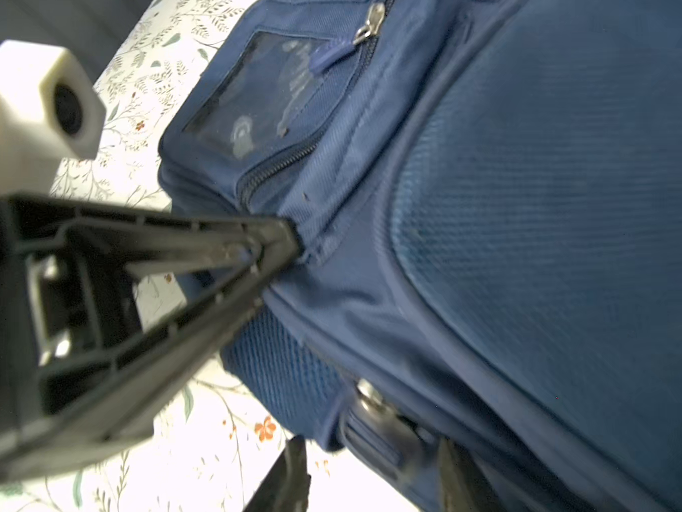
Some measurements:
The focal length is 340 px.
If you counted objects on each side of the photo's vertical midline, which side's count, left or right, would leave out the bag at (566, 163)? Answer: left
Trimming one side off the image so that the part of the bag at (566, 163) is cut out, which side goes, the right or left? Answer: right
